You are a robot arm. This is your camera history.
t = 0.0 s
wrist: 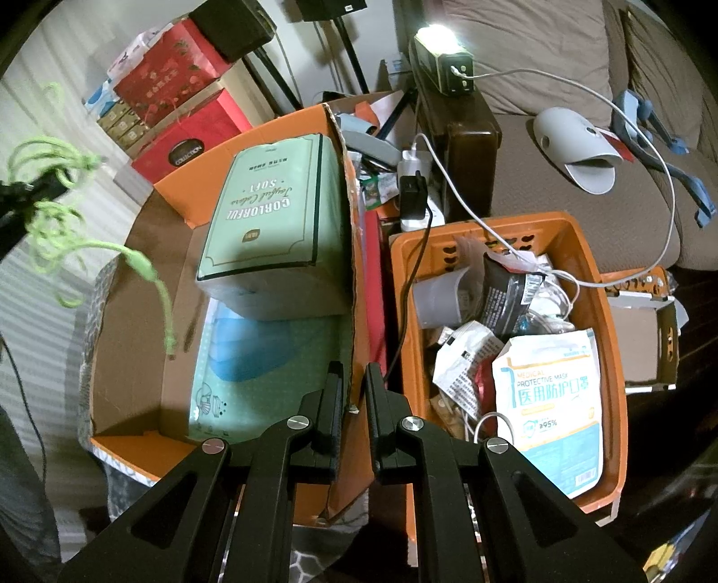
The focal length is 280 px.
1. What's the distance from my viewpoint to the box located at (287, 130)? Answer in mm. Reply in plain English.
About 228 mm.
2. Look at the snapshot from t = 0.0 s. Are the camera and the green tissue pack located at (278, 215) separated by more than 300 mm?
no
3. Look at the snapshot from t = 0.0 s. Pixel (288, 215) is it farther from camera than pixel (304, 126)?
no
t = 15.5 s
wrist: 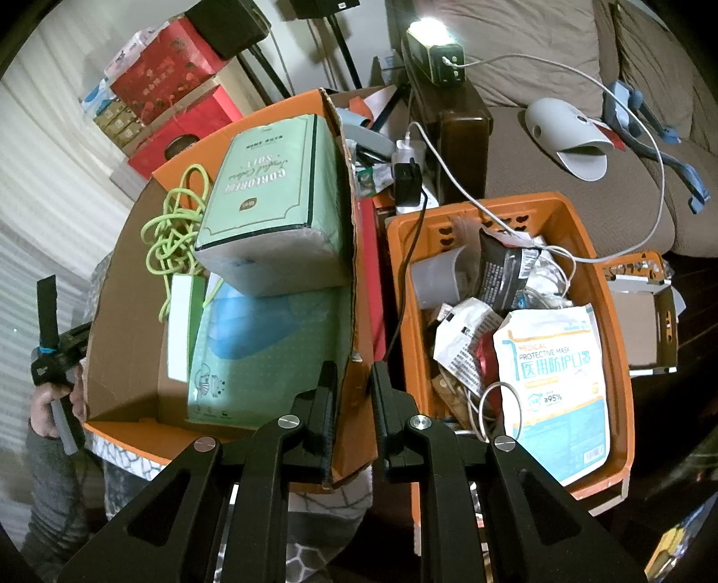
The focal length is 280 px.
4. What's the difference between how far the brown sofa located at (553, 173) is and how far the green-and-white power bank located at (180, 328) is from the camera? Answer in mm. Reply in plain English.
188 mm, approximately.
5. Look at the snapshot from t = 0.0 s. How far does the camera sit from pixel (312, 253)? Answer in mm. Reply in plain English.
The camera is 145 mm from pixel (312, 253).
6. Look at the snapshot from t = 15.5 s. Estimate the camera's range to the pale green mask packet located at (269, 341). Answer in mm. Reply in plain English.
The camera is 199 mm from the pale green mask packet located at (269, 341).
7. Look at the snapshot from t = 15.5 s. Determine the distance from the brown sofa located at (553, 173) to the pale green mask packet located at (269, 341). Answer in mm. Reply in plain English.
I get 574 mm.
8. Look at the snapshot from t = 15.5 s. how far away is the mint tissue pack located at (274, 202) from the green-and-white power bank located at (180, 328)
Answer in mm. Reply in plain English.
About 148 mm.
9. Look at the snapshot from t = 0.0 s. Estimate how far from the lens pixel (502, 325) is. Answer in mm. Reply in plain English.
I'd estimate 242 mm.
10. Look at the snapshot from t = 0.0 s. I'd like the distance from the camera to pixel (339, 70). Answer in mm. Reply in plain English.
The camera is 768 mm from pixel (339, 70).
